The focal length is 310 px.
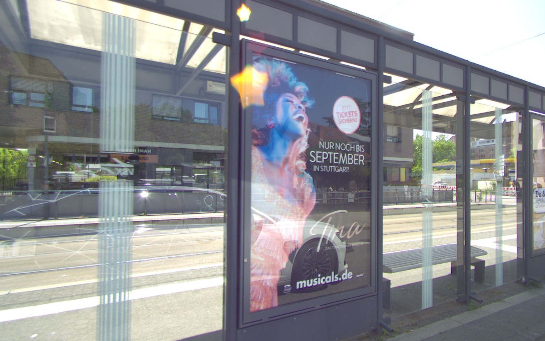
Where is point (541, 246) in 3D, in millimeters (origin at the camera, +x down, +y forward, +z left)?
(1023, 4269, -3770)

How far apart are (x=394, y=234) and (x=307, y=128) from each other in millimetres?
8003

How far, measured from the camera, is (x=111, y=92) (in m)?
1.75

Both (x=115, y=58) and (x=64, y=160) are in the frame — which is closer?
(x=115, y=58)

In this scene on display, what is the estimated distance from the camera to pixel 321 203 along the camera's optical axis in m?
2.38

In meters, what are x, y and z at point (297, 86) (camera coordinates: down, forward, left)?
(-0.61, 2.33, -0.19)

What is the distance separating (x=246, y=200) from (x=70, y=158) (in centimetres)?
3685

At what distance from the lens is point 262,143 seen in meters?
2.18

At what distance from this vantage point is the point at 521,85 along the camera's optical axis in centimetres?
406

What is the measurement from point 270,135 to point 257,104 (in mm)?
223

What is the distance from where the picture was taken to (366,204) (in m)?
2.63

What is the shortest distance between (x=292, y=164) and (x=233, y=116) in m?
0.57

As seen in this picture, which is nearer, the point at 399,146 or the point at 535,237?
the point at 535,237

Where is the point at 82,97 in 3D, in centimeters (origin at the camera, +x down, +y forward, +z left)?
(-35, 159, 96)

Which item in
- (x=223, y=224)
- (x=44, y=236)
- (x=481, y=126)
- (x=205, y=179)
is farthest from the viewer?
(x=205, y=179)

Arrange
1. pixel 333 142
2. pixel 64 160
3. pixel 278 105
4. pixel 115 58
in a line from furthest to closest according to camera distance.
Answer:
pixel 64 160
pixel 333 142
pixel 278 105
pixel 115 58

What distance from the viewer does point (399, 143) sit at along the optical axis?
33.1 meters

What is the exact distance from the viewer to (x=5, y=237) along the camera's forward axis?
838 centimetres

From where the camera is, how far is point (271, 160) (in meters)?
2.22

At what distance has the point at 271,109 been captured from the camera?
7.28 ft

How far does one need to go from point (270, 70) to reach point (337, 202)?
1095mm

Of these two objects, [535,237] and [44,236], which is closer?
[535,237]

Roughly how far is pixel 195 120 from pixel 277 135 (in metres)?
21.8
